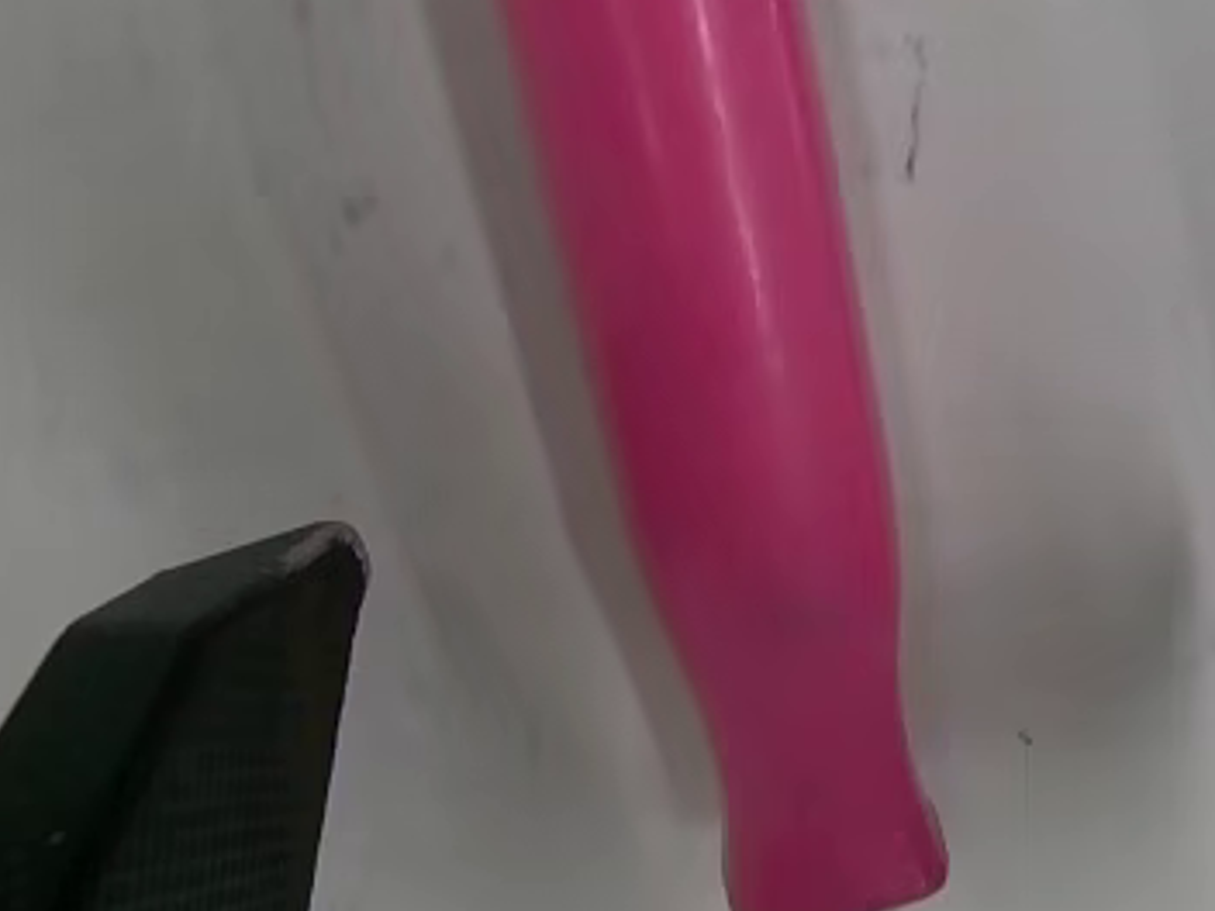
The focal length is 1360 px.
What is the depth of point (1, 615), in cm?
10.5
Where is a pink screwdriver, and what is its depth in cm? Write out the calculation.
Location: (712, 339)
Edge pixels: (632, 539), (893, 489)
Span in the image = sqrt((893 - 632)^2 + (539 - 489)^2) = 266 px
Physical span: about 1.9 cm
Distance = focal length * physical span / span in the image = 1360 * 1.9 / 266 = 9.7 cm
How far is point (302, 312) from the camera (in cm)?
10.0
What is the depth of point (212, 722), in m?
0.072
